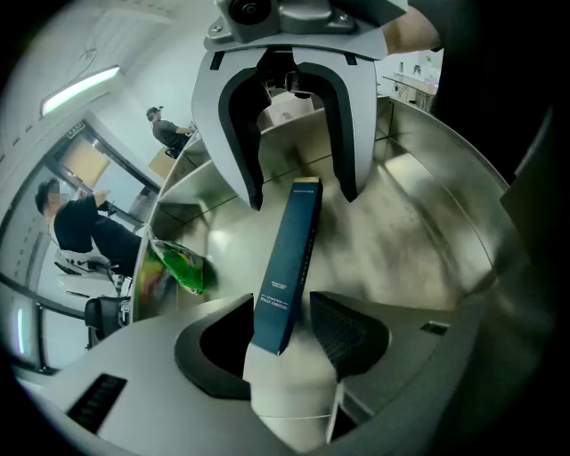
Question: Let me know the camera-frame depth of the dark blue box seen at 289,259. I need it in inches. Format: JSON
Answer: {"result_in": 5.5}

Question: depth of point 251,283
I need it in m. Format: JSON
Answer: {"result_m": 0.166}

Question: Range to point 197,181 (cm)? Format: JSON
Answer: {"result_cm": 19.7}

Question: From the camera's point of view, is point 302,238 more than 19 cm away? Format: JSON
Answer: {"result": false}

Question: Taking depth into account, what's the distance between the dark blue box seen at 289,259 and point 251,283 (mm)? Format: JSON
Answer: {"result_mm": 68}

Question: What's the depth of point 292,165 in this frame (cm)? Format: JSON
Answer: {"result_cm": 20.6}

